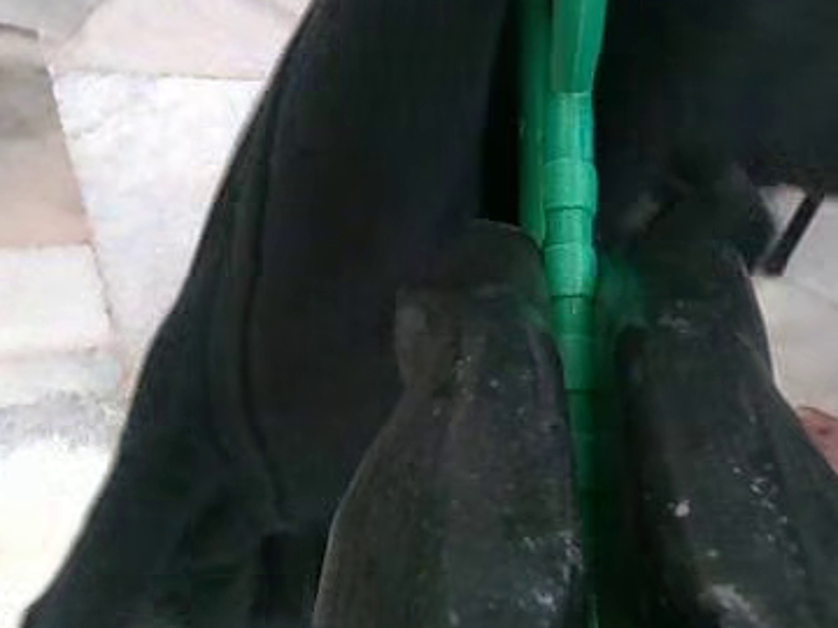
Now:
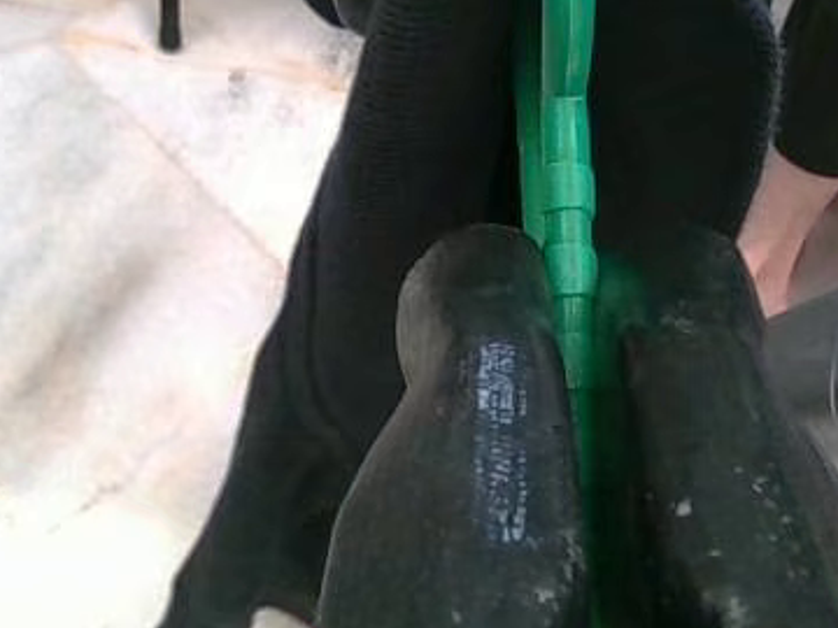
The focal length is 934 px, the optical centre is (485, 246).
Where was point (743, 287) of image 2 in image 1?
on the gripper
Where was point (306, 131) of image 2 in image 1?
hidden
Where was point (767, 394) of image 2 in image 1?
on the gripper
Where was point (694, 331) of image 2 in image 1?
on the gripper
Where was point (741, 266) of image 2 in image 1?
on the gripper
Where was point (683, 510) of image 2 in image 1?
on the gripper
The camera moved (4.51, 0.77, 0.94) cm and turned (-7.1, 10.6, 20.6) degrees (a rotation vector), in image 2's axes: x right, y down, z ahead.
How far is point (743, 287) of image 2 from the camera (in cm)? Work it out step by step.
Same point in image 1: it moves with the camera, so can't triangulate
Depth by eye ≈ 8.3 cm
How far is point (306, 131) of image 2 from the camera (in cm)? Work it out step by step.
Same point in image 1: hidden, so can't triangulate
Depth by eye ≈ 100.1 cm
